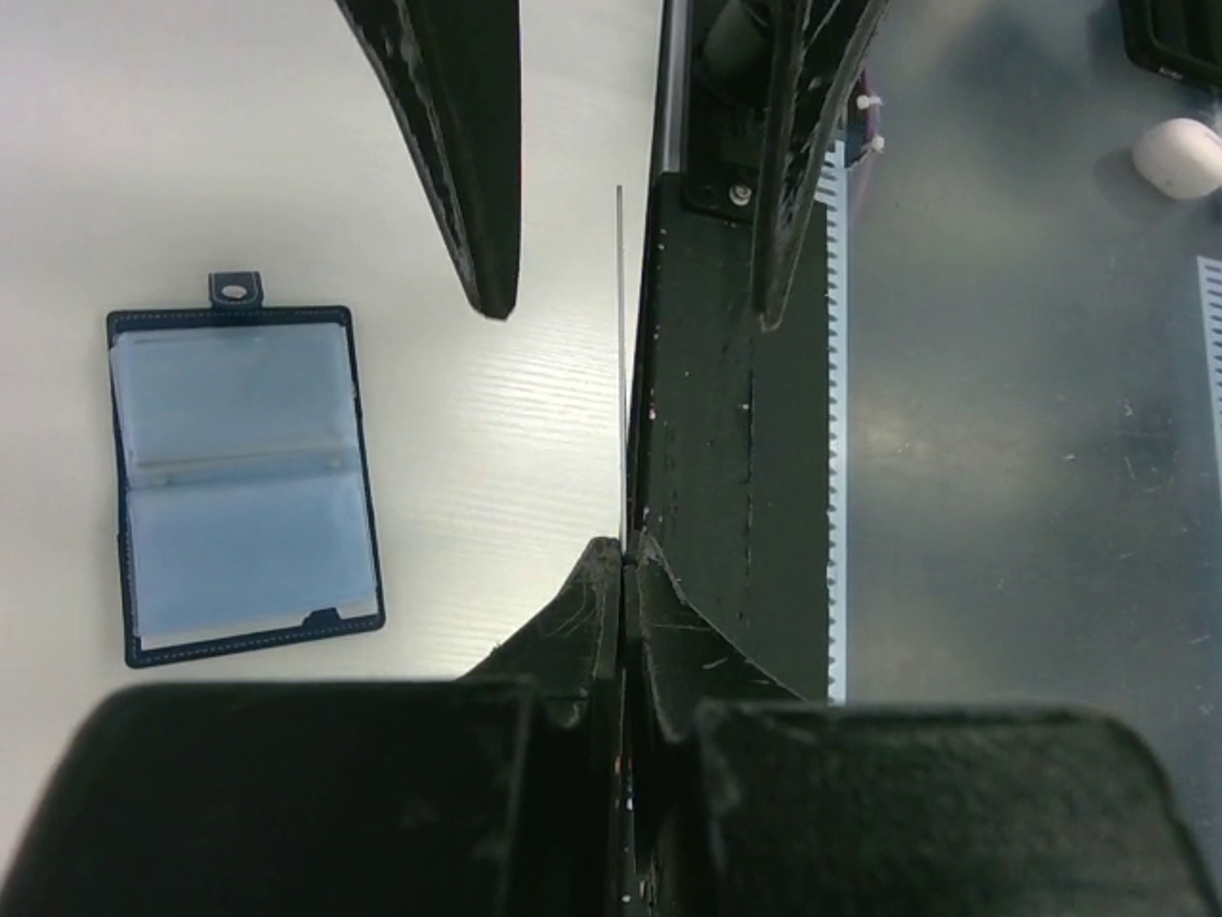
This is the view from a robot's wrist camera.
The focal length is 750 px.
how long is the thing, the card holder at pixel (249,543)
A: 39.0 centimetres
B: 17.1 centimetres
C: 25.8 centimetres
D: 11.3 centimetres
B
